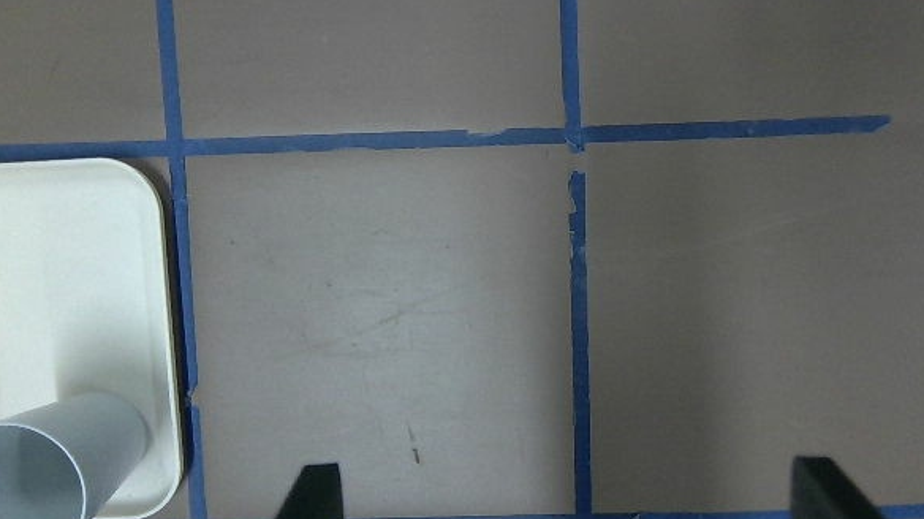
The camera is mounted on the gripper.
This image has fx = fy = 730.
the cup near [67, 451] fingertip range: 32.5cm
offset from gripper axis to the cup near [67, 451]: 23.8cm left and 8.8cm down
